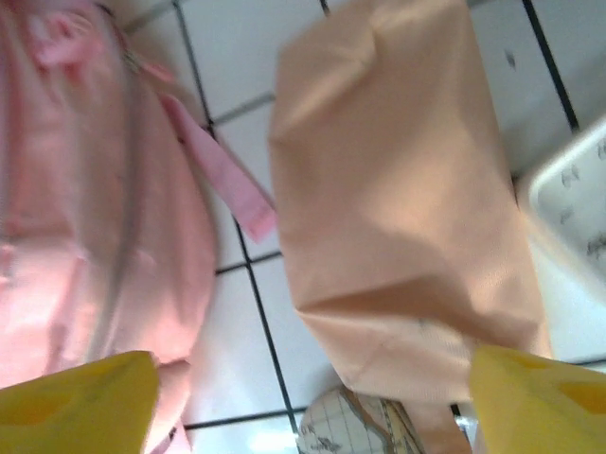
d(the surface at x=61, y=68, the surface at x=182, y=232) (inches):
5
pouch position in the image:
x=398, y=189
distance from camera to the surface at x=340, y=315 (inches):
7
